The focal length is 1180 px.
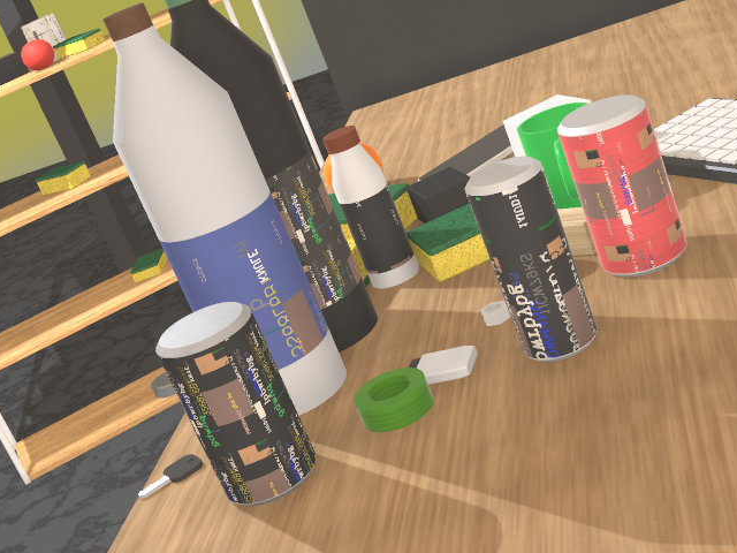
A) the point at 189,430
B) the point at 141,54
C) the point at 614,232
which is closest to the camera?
the point at 141,54

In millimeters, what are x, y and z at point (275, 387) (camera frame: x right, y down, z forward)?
(-60, 72, 759)

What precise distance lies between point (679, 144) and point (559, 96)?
0.495 ft

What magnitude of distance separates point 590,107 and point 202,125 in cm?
28.7

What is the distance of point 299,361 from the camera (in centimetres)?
86.2

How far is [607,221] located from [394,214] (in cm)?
22.5

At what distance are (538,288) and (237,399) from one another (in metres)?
0.209

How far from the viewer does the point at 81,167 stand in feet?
8.294

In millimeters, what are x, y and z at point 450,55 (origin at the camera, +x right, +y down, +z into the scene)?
(117, -313, 1672)

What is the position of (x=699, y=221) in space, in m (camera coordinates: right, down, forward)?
(0.259, -0.043, 0.921)

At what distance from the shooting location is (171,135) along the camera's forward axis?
0.794 m

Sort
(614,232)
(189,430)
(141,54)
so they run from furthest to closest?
(189,430)
(614,232)
(141,54)

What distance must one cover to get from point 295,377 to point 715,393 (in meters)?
0.309

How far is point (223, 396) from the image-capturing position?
738 millimetres

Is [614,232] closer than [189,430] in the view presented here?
Yes

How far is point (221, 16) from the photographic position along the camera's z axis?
891 millimetres

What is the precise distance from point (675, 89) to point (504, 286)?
559 mm

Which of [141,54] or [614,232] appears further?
[614,232]

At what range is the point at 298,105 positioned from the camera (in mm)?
2579

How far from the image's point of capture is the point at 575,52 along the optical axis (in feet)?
5.109

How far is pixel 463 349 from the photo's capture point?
0.849 metres

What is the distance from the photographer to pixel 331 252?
933 millimetres
